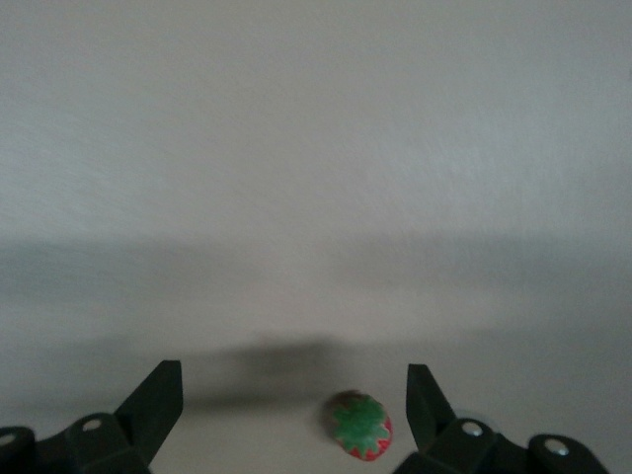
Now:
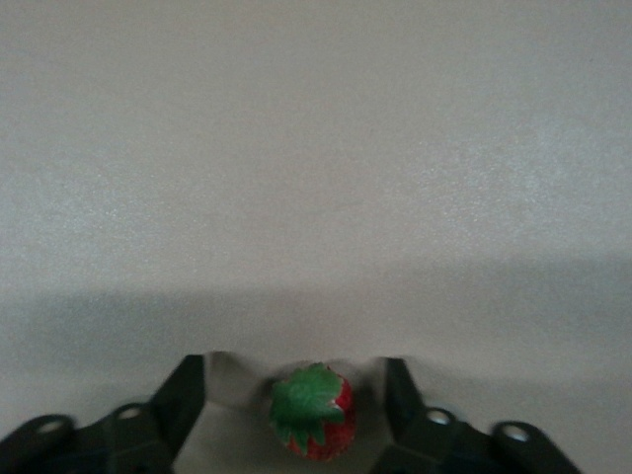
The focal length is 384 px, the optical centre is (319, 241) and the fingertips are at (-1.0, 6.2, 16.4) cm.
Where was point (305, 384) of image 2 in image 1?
[363, 413]
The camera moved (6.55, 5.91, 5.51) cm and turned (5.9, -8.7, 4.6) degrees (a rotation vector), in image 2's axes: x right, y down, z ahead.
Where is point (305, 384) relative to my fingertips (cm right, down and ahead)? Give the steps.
Match in image 1: (363, 413)
Lens distortion: small
Corrected for the turn = (363, 413) rotated by (-5.9, 8.7, -4.6) degrees = (445, 463)
Disparity in x = 445 − 305 = 140 px
Pixels from centre = 445 − 319 = 126 px
Depth = (focal length × move right − pixels from centre × move ahead) ÷ disparity = (384 × 6.55 − 126 × 5.51) ÷ 140 = (2515.2 − 694.26) ÷ 140 = 1820.94 ÷ 140 = 13.0 cm
Right of the camera = (x − centre x) × depth ÷ focal length = (305 − 319) × 13.0 ÷ 384 = -0.5 cm
Down from the camera = (y − centre y) × depth ÷ focal length = (384 − 241) × 13.0 ÷ 384 = 4.8 cm
From the fingertips = (right, down, depth) − fingertips = (-0.5, 4.8, 13.0) − (-1.0, 6.2, 16.4) = (0.5, -1.4, -3.4) cm
If I closed now, would that point be between the fingertips? maybe
